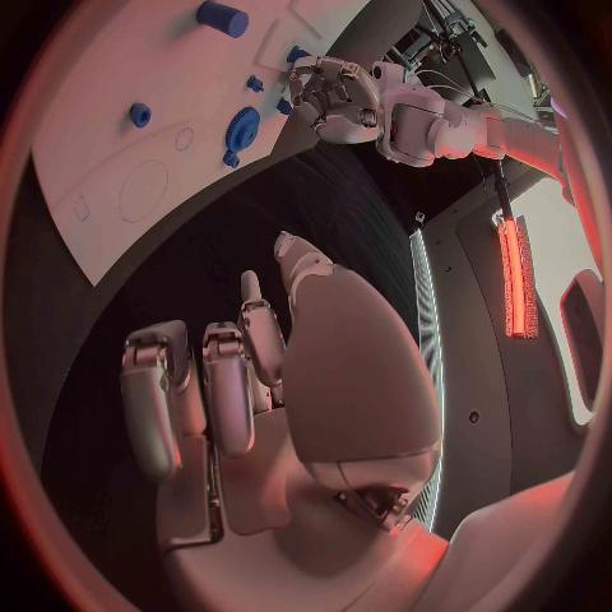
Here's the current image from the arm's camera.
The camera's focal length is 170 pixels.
### Looking at this photo, would you say the point at (189, 209) is nearer to the camera than the point at (242, 176)?
Yes.

### How far into the scene is the point at (199, 166), counting from the camera, in inches? Roughly is fine.
Approx. 7 inches.

### Give the depth of the point at (168, 142) relative to the camera. (Unit: inches) Roughly is fine.
Approx. 4 inches.

### Check whether the distance from the camera to the point at (230, 128) exceeds 3 inches.
Yes.

### How far is the point at (208, 157) from me, looking through this camera, in inches? Roughly is fine.
Approx. 7 inches.

### Checking: how far is the point at (188, 175) from my camera right now, in inches? Roughly is fine.
Approx. 7 inches.

